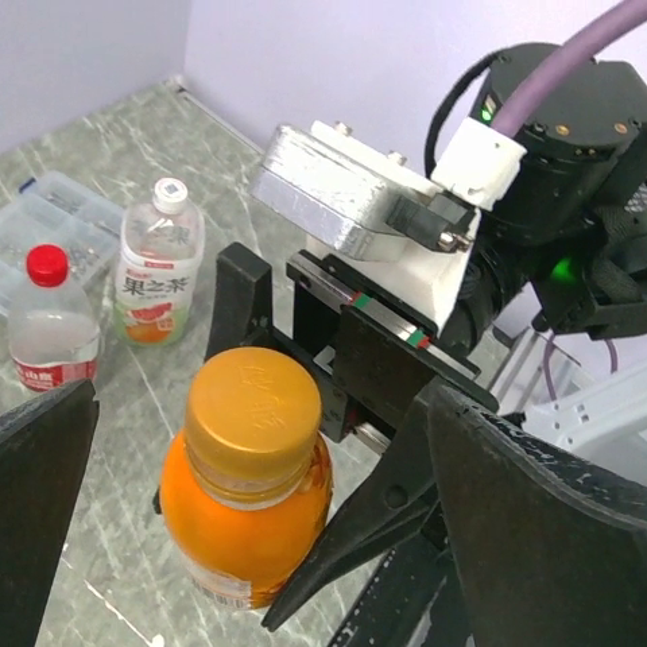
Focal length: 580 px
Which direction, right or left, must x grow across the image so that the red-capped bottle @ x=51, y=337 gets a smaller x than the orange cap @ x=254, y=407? right
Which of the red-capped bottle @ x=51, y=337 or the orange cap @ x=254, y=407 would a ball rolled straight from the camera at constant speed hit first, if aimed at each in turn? the orange cap
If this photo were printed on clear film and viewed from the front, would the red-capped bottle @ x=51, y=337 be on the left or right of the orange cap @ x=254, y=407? left
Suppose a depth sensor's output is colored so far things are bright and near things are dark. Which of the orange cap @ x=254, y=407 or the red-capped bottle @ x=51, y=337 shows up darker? the orange cap
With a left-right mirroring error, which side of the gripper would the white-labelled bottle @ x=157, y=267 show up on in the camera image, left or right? right
